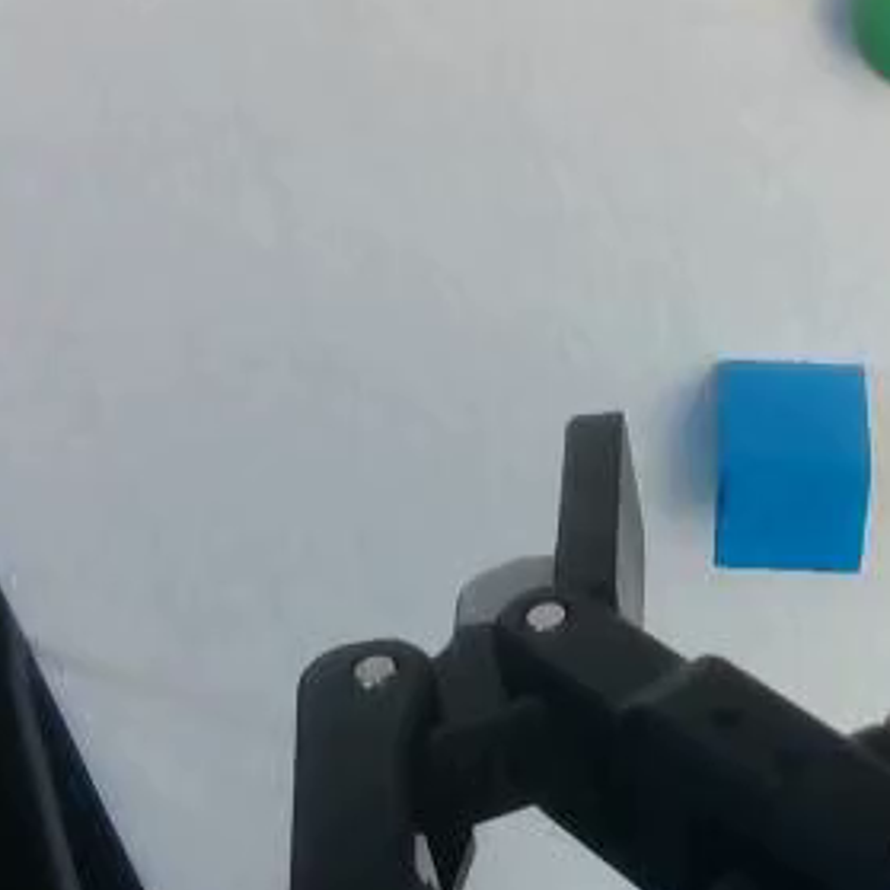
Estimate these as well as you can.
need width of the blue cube About 0.047 m
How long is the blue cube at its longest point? About 0.067 m
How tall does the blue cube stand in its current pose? About 0.052 m
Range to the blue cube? About 0.611 m
